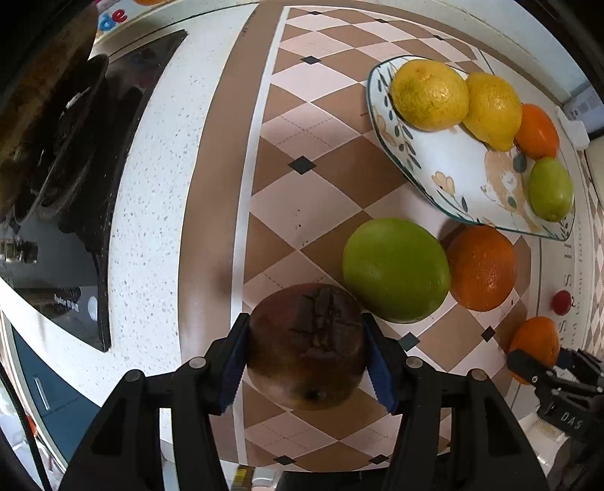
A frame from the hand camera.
**Any idea how far the flowered plate seen at (453, 169) is from point (284, 193)?**
0.132m

**what depth is point (118, 186) at**
0.159m

**Could you estimate how far the large green fruit seen at (395, 270) is from the camera?**
0.101m

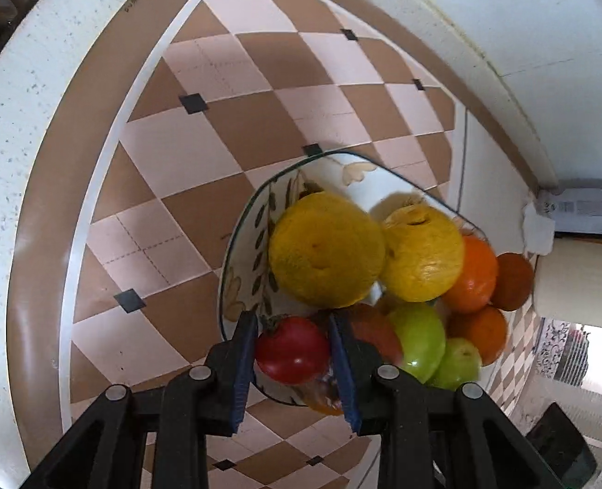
**Any idea how far point (370, 322) is from point (390, 198)?**
0.089m

**what depth is the red tomato seen at (293, 351) at**
0.108m

**Could you estimate how far point (160, 180) is from the camera?**
0.141m

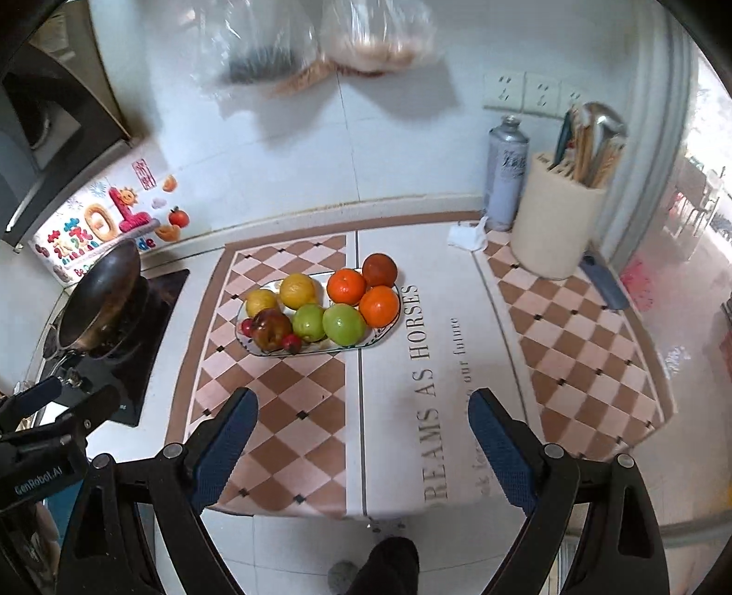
**Any idea how far the dark red apple seen at (270, 329) is from point (403, 180)?**
0.407m

**what depth is the white oval plate seen at (385, 331) at**
0.412m

**Could you estimate how far the cream utensil holder seen at (556, 214) is from the camera?**
0.375m

